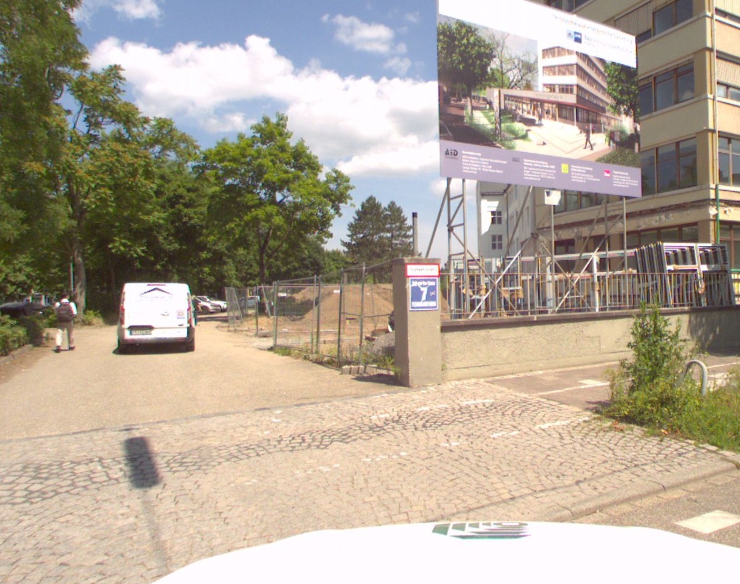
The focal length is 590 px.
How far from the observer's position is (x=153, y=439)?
22.0ft

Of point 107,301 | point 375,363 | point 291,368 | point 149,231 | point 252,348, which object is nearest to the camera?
point 375,363

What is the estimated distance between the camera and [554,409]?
7055 millimetres

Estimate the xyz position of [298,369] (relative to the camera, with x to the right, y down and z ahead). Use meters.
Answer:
(-1.31, 1.54, 12.19)

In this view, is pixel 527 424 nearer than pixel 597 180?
Yes

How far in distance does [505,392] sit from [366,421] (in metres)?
2.42

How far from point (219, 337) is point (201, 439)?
62.5 ft

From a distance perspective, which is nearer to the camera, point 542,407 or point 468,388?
point 542,407

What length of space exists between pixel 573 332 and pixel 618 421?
421 cm

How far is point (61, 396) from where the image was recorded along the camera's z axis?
32.7ft

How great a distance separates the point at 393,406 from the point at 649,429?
3.18 metres

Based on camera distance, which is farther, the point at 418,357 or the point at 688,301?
the point at 688,301

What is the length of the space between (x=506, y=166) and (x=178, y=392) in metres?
6.70

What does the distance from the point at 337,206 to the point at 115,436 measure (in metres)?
30.5

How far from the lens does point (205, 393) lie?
9.60 metres

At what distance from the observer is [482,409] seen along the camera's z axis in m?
7.30

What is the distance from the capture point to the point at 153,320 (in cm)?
1712

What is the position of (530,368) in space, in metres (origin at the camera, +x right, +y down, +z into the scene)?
(2.87, 1.33, 9.99)

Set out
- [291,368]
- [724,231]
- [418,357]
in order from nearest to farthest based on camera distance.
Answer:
1. [418,357]
2. [291,368]
3. [724,231]

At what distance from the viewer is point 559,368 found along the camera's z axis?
10039 millimetres

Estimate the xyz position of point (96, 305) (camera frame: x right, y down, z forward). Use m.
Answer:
(-14.98, 0.79, 36.50)

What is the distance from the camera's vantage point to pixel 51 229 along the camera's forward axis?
19007mm

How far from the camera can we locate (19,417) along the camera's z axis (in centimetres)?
826
